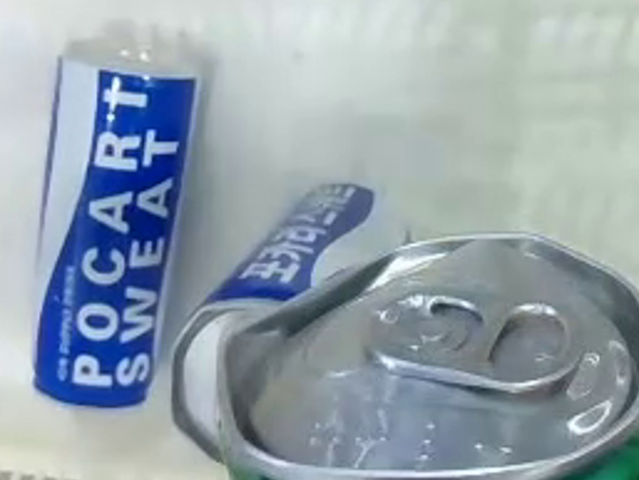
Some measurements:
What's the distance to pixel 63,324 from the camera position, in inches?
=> Its depth is about 12.7 in.
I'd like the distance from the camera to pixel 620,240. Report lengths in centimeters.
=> Approximately 32.4 cm.
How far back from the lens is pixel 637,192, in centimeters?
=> Its depth is about 31.8 cm.
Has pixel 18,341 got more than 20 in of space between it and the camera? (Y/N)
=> N
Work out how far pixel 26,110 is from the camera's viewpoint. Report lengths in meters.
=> Around 0.363 m.
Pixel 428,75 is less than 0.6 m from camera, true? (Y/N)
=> Y
